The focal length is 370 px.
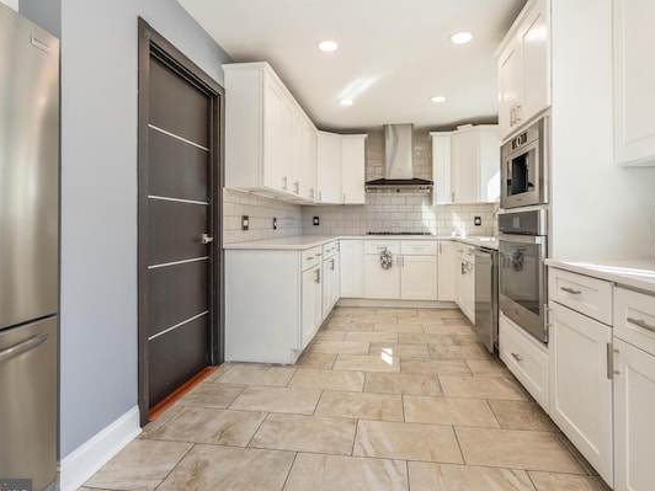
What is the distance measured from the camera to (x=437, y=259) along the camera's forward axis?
4.55 metres

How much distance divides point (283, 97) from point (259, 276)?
5.37 feet

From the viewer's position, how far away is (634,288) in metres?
1.19

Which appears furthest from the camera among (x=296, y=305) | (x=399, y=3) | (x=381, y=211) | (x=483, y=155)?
(x=381, y=211)

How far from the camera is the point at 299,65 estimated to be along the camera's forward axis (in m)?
3.16

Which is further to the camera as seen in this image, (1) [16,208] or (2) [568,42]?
(2) [568,42]

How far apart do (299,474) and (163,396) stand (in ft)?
3.75

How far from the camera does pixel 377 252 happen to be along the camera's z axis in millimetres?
4719

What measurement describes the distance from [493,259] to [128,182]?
7.95 ft

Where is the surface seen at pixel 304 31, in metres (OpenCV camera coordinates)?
(-0.16, -1.51, 2.61)

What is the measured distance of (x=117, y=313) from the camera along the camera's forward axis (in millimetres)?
1765

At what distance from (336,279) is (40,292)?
339 cm

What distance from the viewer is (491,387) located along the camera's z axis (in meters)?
2.34

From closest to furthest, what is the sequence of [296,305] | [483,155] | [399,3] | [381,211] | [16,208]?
[16,208] < [399,3] < [296,305] < [483,155] < [381,211]

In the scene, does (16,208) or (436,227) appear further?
(436,227)

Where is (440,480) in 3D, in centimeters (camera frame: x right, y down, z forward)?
(46, 96, 147)

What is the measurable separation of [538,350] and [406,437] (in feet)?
2.82

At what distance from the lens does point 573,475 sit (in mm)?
1466

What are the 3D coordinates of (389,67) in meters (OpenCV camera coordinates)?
(0.54, -1.53, 3.15)

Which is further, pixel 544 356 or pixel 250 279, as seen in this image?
pixel 250 279

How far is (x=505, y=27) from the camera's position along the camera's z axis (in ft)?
8.21

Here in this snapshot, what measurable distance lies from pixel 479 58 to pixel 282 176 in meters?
1.91

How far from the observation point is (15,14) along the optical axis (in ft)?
4.04
